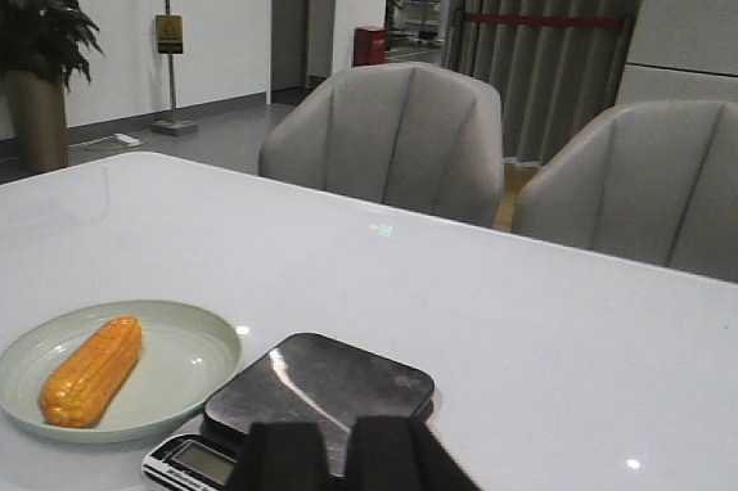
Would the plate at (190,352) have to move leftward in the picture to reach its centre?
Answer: no
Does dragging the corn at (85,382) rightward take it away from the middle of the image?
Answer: no
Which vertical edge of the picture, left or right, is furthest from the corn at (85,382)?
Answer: right
